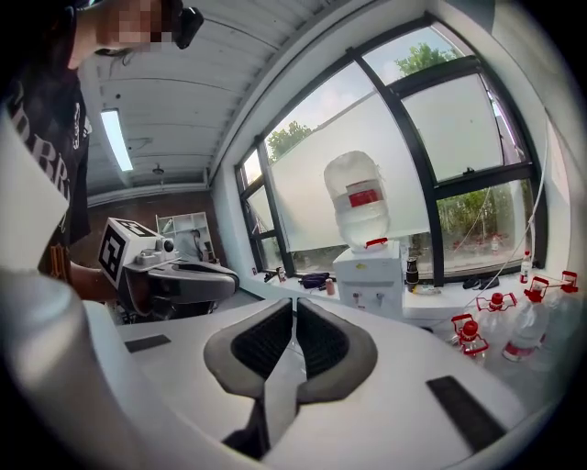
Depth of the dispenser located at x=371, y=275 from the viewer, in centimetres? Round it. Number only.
54
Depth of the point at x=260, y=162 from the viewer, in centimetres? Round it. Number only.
196
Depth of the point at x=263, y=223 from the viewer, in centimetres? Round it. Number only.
231
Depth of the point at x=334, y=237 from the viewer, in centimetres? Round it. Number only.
141
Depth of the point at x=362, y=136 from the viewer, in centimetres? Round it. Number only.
100
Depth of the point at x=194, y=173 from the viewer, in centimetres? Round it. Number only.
275
